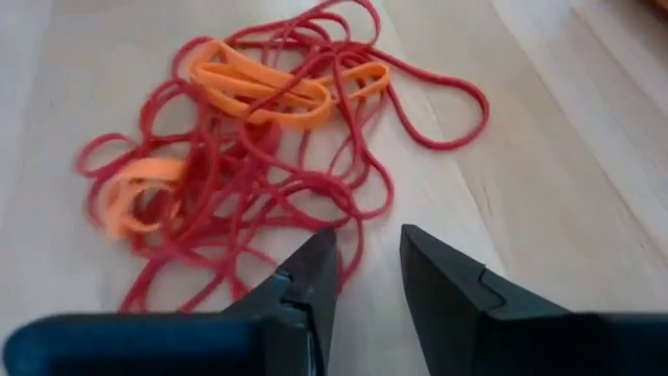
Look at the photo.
I want to know how far the spot at pixel <333, 19> is from the camera.
1: 37.4 cm
2: 17.3 cm
2
I want to know how far the spot at pixel <51, 169> is from the camera.
1: 15.2 cm
2: 26.5 cm
1
I want to know how far the spot at pixel <235, 107> is from the camera.
1: 13.7 cm
2: 29.8 cm
1
I want to know how far the spot at pixel <635, 233> is from the camera.
1: 6.4 cm
2: 11.6 cm
2
I want to know how far the spot at pixel <204, 224> is from the camera.
1: 12.5 cm
2: 19.6 cm
1
I want to know how far the spot at pixel <629, 188> is from the camera.
1: 23.9 cm
2: 6.3 cm
3: 46.6 cm
4: 12.3 cm
4
Give me the depth of the spot at pixel <154, 117>.
1: 15.7 cm
2: 7.9 cm
1
Determine the distance from the spot at pixel <635, 233> to the spot at pixel <154, 117>.
1: 90.3 cm
2: 19.7 cm
3: 193.5 cm
4: 42.2 cm
2
